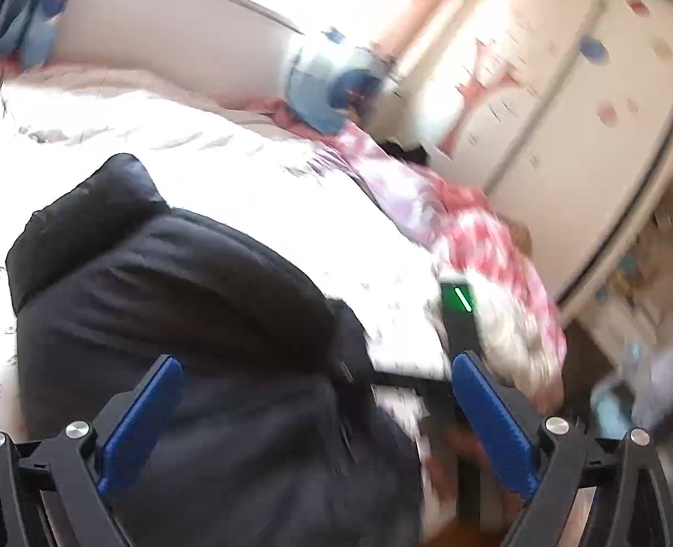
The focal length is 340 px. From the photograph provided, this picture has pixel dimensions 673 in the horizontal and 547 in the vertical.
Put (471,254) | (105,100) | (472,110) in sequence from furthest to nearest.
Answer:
(472,110), (471,254), (105,100)

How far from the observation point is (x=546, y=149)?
1.138 meters

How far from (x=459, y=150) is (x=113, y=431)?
1.575 metres

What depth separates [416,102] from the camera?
1485 mm

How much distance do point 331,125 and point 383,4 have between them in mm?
552

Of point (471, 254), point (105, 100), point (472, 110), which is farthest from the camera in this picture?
point (472, 110)

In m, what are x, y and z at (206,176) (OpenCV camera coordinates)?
(-0.272, -0.204, 0.656)

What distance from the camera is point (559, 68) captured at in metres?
1.025

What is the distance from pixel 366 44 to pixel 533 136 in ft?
2.571

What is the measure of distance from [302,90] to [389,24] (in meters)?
0.462

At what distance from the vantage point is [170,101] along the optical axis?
78.0 cm

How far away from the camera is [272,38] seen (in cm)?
96.1

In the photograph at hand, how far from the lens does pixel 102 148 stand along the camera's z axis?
519 millimetres

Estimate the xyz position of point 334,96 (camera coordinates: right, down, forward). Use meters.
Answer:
(0.000, -0.680, 1.180)

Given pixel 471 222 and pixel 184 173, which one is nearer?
pixel 184 173

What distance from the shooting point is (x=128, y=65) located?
73.6 centimetres

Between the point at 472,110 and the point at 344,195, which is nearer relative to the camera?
the point at 344,195

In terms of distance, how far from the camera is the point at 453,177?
1.418m

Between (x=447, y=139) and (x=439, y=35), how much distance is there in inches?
22.12

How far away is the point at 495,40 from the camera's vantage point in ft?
3.881

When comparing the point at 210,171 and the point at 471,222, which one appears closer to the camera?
the point at 210,171

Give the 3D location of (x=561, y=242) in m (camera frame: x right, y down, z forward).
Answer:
(0.908, -0.115, 1.144)

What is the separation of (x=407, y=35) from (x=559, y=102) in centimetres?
71.0
